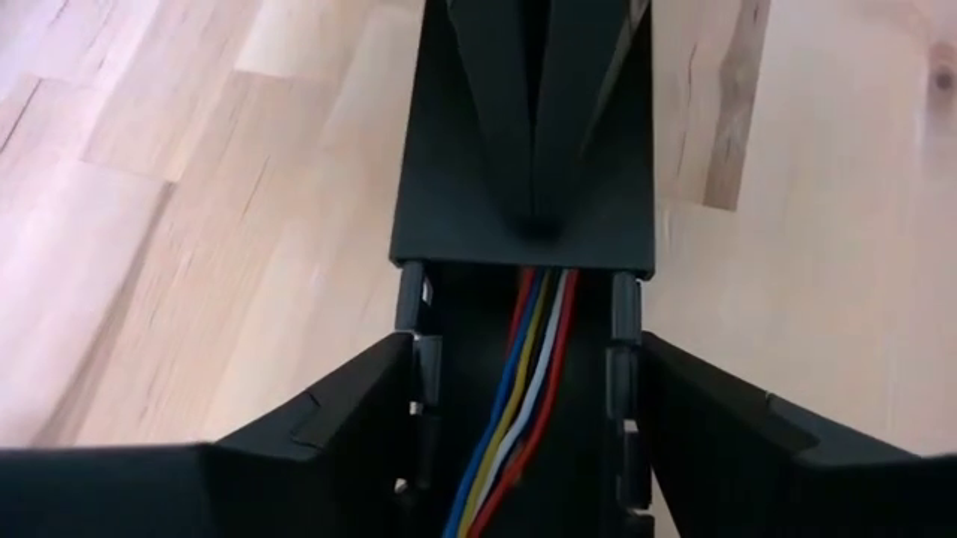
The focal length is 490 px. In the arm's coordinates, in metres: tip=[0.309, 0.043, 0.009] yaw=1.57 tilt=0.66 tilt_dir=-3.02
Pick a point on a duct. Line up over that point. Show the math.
Duct: pixel (461, 217)
Spot straight below the gripper: (527, 358)
Gap right in the image ≈ -0.012 m
Gap up in the image ≈ 0.026 m
Image right, in the arm's axes = (cos(yaw), sin(yaw)) = (cos(1.57), sin(1.57)) = (0.001, 1.000)
Image up, in the arm's axes = (-sin(yaw), cos(yaw)) = (-1.000, 0.001)
Move = gap right · image right + gap up · image up = -0.012 · (0.001, 1.000) + 0.026 · (-1.000, 0.001) = (-0.026, -0.012) m
Target = tip + move = (0.309, 0.043) + (-0.026, -0.012) = (0.283, 0.031) m
Length of the move = √((-0.026)² + (-0.012)²) = 0.029 m
Lined up already (within 0.02 m)? 0.029 ≥ 0.02, so no
